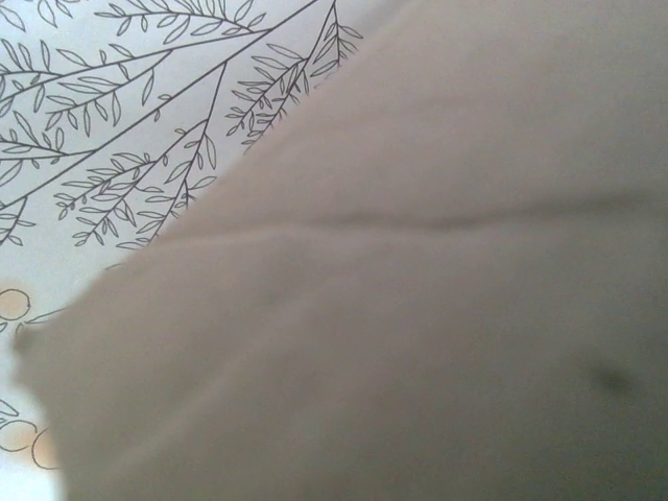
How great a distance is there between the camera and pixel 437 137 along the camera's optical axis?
5.08 inches

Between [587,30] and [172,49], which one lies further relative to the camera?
[587,30]

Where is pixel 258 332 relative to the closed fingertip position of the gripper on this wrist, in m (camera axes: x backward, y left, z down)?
(-0.032, 0.026, -0.009)

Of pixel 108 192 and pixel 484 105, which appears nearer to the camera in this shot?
pixel 108 192

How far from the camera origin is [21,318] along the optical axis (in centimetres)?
10.7

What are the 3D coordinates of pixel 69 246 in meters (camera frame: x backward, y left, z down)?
(-0.107, 0.071, -0.001)

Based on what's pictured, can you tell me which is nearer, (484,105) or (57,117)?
(57,117)

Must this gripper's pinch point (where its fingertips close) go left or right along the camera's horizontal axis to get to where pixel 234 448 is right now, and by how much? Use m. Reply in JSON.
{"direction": "left", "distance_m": 0.019}

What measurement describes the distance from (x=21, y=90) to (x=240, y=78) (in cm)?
5.3

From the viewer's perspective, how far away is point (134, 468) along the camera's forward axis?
11.9 cm

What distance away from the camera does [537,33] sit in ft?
0.43

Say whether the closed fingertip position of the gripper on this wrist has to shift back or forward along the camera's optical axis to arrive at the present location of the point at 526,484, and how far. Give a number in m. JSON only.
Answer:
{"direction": "back", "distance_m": 0.039}

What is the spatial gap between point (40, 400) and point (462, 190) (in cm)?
13.9

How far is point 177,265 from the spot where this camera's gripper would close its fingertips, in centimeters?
6.2

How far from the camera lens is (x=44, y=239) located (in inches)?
4.15

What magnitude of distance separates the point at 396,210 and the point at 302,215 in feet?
0.10

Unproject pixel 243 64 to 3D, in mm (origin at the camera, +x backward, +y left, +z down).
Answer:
(-111, 26, -51)

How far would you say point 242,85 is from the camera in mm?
112

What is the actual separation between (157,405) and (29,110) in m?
0.09

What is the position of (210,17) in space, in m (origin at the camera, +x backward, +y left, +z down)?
(-0.108, 0.034, -0.062)

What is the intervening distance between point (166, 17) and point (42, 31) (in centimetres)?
2.9

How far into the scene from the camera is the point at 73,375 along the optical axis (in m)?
0.11

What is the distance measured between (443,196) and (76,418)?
0.417ft

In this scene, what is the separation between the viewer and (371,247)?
0.425 feet

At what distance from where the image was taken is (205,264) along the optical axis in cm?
12.0
